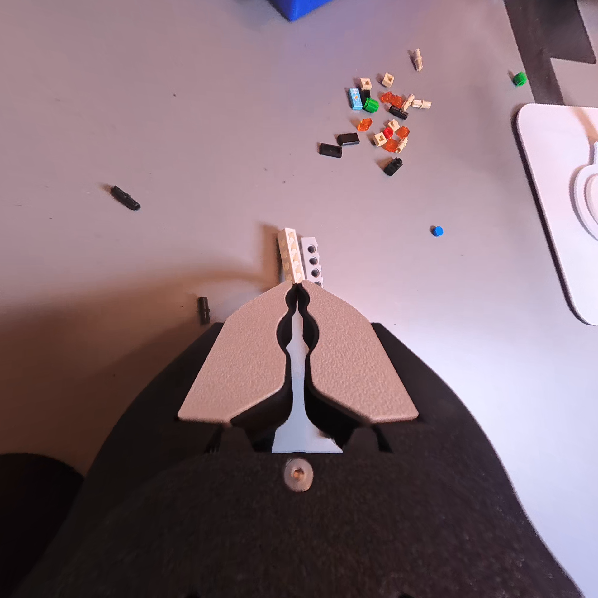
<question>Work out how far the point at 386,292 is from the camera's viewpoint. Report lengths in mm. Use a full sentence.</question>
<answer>The point at 386,292 lies at roughly 183 mm from the camera.</answer>
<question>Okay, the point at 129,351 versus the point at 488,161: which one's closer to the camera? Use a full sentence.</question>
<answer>Of the point at 488,161 and the point at 129,351, the one nearer the lens is the point at 129,351.</answer>
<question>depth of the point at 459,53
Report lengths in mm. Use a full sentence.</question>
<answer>Measured from the camera, the point at 459,53 is 241 mm away.</answer>
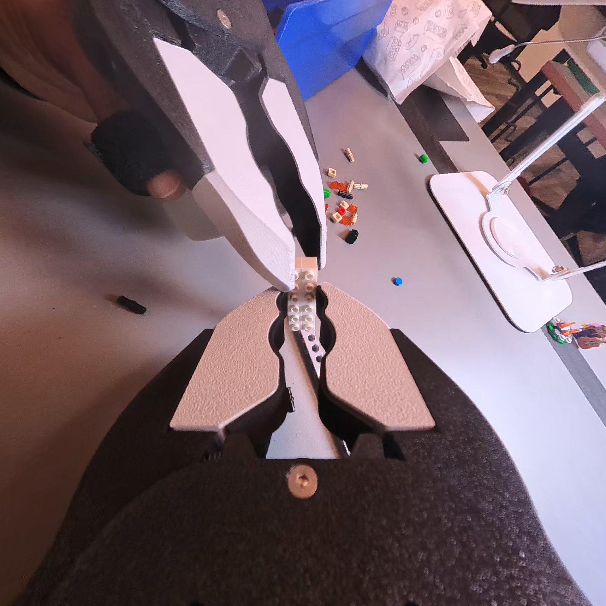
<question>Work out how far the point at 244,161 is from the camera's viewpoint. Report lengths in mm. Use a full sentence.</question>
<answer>The point at 244,161 lies at roughly 96 mm from the camera.</answer>
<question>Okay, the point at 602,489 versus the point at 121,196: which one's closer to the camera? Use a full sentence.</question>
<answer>Of the point at 121,196 and the point at 602,489, the one nearer the lens is the point at 121,196.</answer>
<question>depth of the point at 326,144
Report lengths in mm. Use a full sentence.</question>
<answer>Measured from the camera, the point at 326,144 is 286 mm away.</answer>
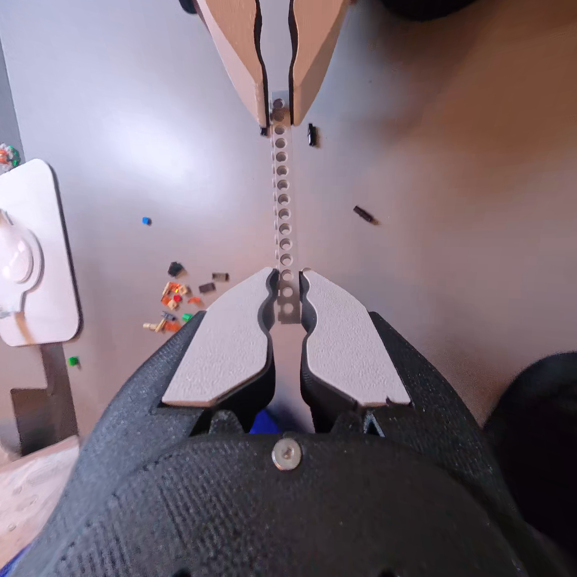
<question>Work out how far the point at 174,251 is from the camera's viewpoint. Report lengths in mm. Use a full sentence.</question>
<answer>The point at 174,251 lies at roughly 250 mm from the camera.</answer>
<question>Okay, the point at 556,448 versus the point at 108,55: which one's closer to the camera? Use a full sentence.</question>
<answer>Of the point at 108,55 and the point at 556,448, the one nearer the lens is the point at 556,448.</answer>
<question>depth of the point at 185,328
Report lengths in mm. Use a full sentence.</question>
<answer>Measured from the camera, the point at 185,328 is 86 mm away.</answer>
